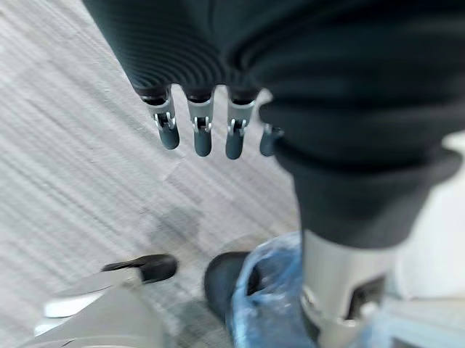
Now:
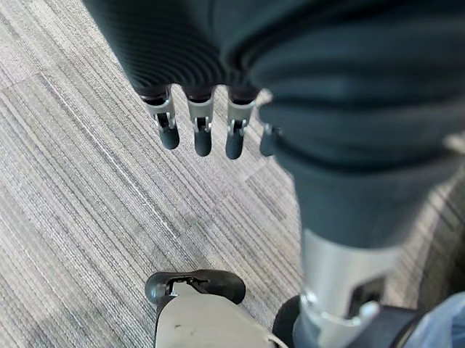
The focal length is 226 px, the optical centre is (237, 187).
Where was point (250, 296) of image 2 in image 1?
[186, 268]
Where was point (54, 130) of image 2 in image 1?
out of view
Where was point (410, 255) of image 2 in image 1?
hidden
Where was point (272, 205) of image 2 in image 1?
[192, 194]
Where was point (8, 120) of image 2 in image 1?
out of view
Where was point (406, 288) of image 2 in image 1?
hidden
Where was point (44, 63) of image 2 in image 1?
out of view
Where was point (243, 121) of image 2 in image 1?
on the gripper
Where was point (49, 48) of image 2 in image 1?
out of view
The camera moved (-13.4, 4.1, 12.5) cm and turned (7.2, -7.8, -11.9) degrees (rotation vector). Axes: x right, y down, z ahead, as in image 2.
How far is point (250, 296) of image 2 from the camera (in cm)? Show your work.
In image 1: (186, 268)
Lens distortion: small
With the camera's turn undone = (186, 268) rotated by (-7.2, 7.8, 11.9) degrees = (197, 289)
Shift in x = 197 - 250 = -53 px
Pixels from centre = 197 - 237 = -40 px
Depth = (focal length · move right - pixels from centre · move ahead) / shift = (226 · (-13.4) - (-40) · 12.5) / (-53) = (-3028.4 - (-500)) / (-53) = -2528.4 / (-53) = 47.7 cm
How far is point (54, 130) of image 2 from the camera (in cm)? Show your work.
In image 1: out of view, so can't triangulate
Estimated depth ≈ 46.1 cm
